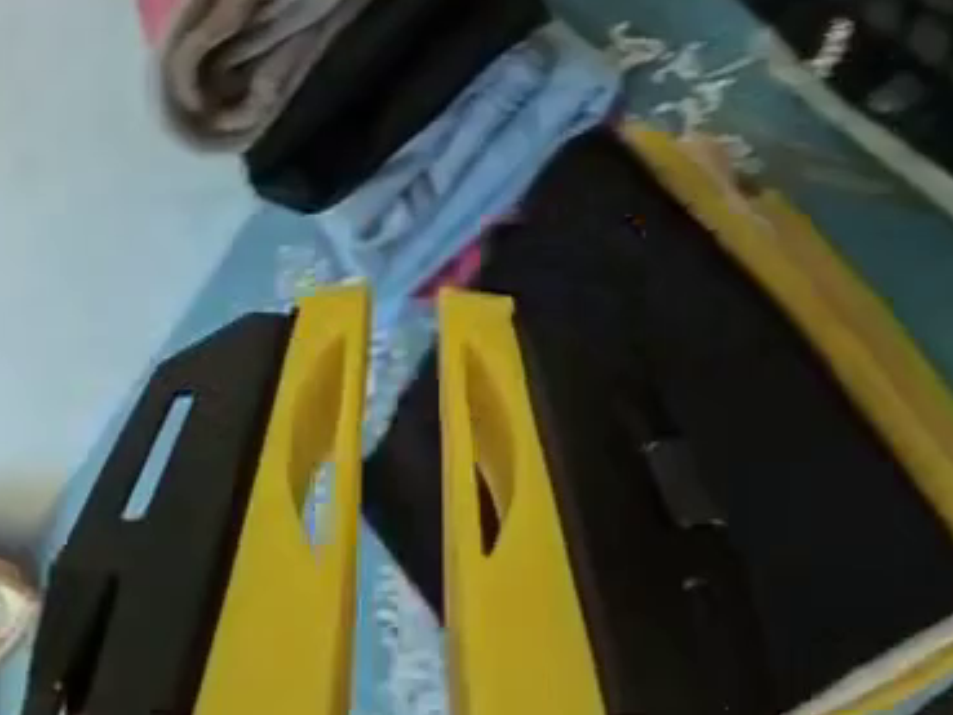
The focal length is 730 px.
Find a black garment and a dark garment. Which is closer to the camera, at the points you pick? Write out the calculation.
Black garment: at (566, 259), depth ≈ 41.3 cm
Dark garment: at (453, 1), depth ≈ 48.1 cm
Comparison: 41.3 < 48.1
Closer to the camera: black garment
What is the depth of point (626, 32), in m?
0.634
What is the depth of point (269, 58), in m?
0.492
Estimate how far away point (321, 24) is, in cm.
49.0
